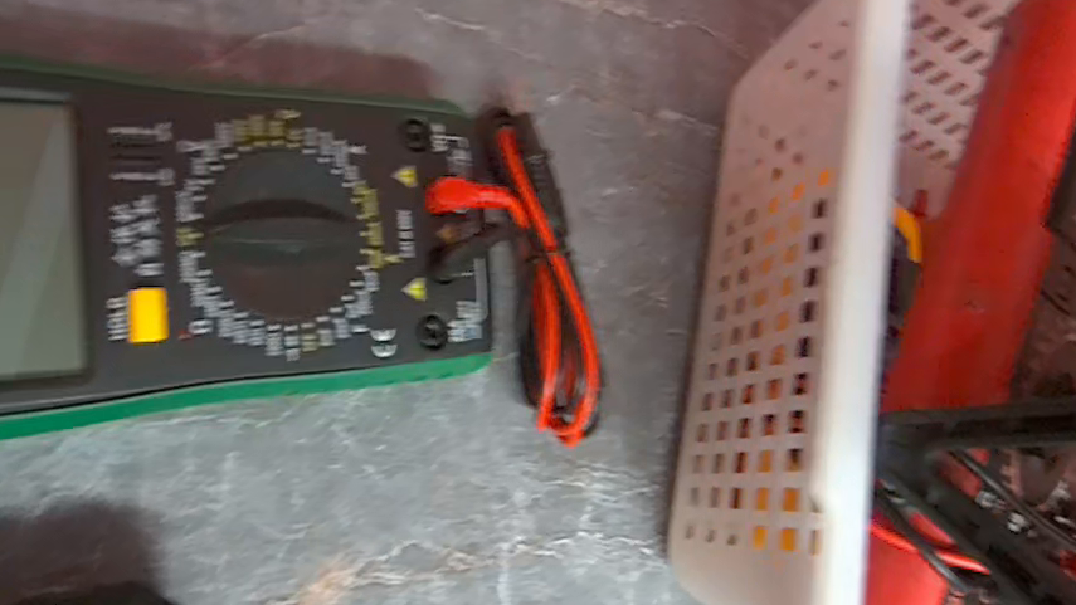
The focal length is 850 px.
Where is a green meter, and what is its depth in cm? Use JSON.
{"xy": [149, 235], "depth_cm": 21.3}
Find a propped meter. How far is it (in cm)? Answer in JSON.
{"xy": [1009, 223], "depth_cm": 22.2}
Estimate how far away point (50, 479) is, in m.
0.220
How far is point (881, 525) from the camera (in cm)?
22.4
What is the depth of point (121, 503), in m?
0.226
